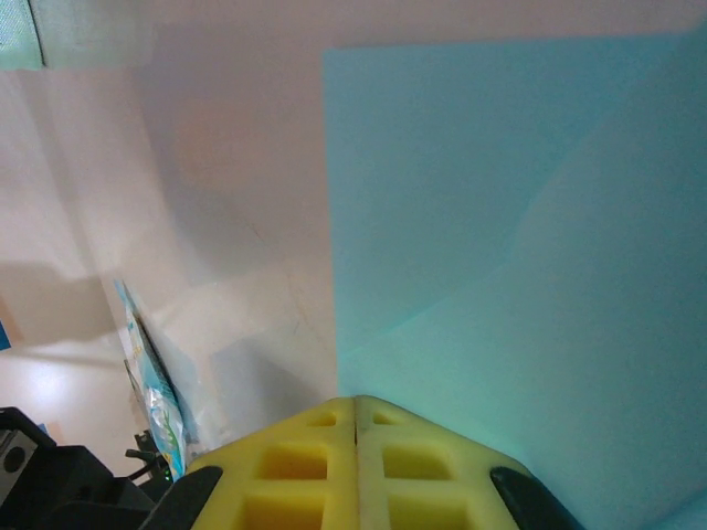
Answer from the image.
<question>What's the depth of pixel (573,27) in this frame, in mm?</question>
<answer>approx. 42 millimetres</answer>
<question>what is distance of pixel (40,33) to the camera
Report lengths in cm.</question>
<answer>approx. 37.0 centimetres</answer>
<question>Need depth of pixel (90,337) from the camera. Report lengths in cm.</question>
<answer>approx. 64.8 centimetres</answer>
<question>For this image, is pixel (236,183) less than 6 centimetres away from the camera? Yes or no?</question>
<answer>no</answer>
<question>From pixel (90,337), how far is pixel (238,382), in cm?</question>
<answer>approx. 58.8 centimetres</answer>
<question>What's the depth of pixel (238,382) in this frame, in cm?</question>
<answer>approx. 17.7 centimetres</answer>
